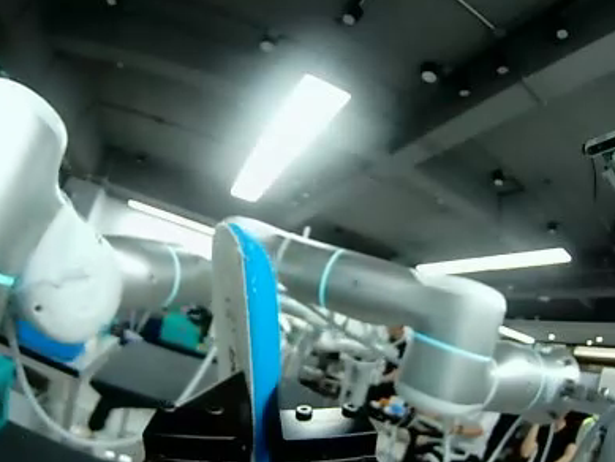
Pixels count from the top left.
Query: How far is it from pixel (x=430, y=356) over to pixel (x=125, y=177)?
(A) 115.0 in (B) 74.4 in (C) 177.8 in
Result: (C) 177.8 in
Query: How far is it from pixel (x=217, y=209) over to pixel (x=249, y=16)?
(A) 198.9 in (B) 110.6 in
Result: (B) 110.6 in
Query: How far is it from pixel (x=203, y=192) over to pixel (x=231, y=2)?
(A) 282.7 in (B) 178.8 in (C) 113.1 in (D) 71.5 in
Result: (C) 113.1 in
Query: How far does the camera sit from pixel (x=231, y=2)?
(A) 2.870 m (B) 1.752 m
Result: (B) 1.752 m
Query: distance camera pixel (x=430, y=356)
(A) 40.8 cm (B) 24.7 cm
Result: (A) 40.8 cm
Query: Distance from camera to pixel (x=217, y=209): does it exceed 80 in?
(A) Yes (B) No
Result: (A) Yes
